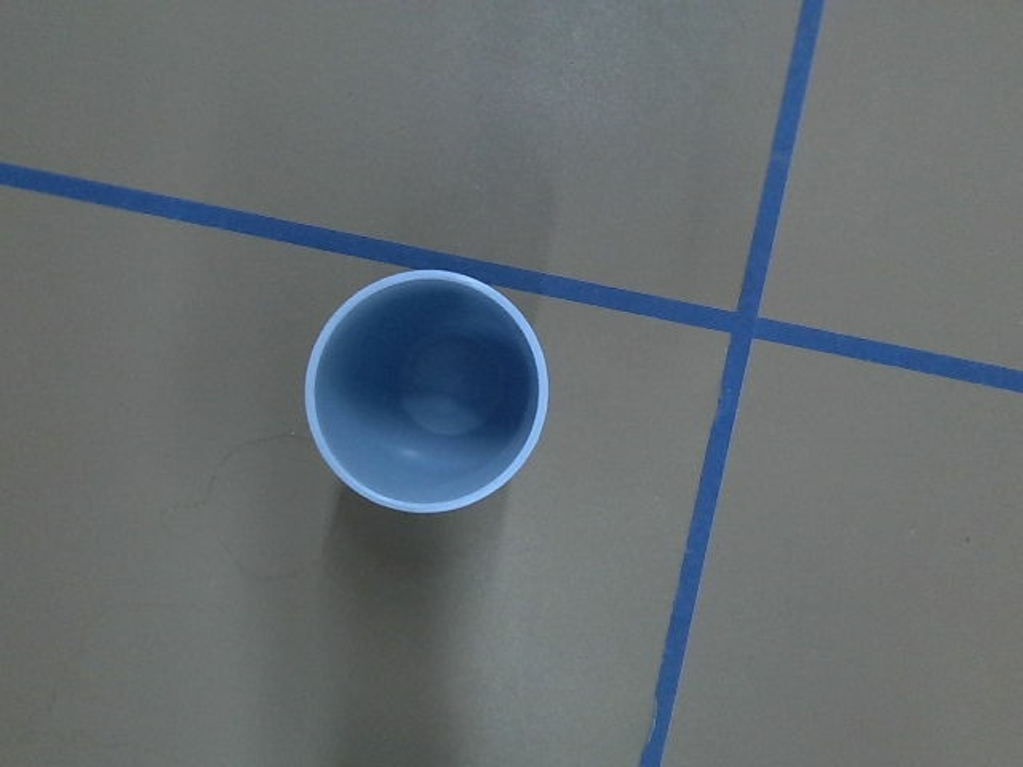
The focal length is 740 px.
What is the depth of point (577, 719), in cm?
35.5
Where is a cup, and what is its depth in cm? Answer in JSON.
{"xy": [427, 368], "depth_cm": 34.3}
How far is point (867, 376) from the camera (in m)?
0.35
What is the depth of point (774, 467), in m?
0.35
